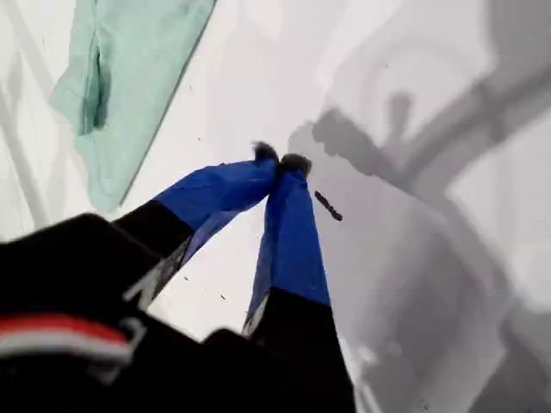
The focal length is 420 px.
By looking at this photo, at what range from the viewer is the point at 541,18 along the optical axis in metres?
0.107

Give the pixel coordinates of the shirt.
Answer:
[120,69]
